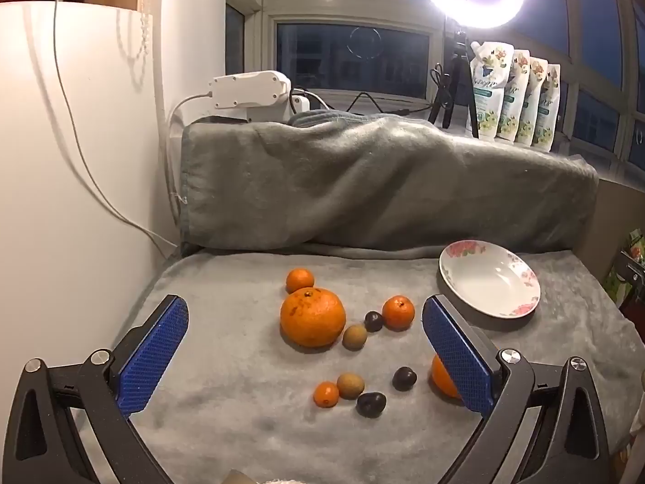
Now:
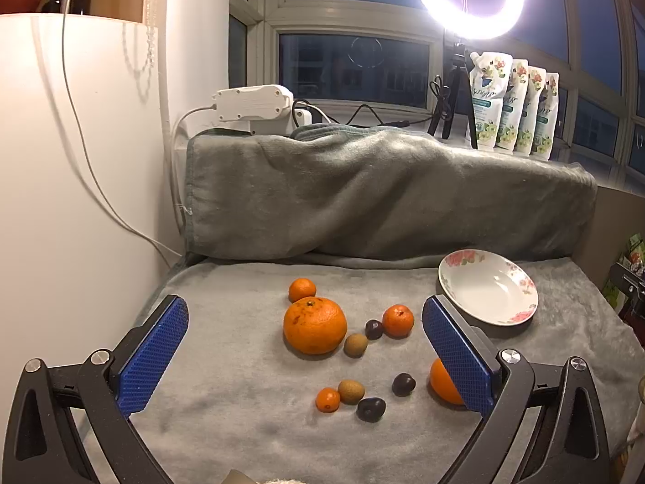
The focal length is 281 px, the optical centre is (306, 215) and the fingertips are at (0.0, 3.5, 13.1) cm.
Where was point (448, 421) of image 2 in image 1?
[450, 415]
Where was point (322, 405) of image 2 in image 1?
[320, 400]
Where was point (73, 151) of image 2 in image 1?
[64, 139]
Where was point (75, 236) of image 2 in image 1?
[67, 227]
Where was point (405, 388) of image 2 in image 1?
[406, 382]
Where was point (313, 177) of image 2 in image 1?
[311, 164]
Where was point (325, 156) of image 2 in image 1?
[324, 143]
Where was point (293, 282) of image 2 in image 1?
[290, 272]
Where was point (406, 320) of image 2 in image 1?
[406, 311]
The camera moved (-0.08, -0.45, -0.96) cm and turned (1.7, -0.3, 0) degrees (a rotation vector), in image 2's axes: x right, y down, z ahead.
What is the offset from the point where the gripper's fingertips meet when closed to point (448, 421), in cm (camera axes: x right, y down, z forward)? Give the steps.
In image 1: (450, 415)
Lens distortion: too large to triangulate
Estimated depth ≈ 19.8 cm
Right of the camera ≈ 14.4 cm
Down from the camera ≈ 20.7 cm
Offset = (right, down, depth) - fingertips = (14.4, 20.7, 19.8) - (0.0, 3.5, 13.1) = (14.4, 17.2, 6.7) cm
Would the fingertips close on that exact spot? no
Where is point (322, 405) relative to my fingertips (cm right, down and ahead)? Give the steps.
In image 1: (320, 400)
Lens distortion: too large to triangulate
Estimated depth ≈ 22.4 cm
Right of the camera ≈ 1.6 cm
Down from the camera ≈ 18.1 cm
Offset = (right, down, depth) - fingertips = (1.6, 18.1, 22.4) - (0.0, 3.5, 13.1) = (1.6, 14.6, 9.3) cm
Would the fingertips close on that exact spot? no
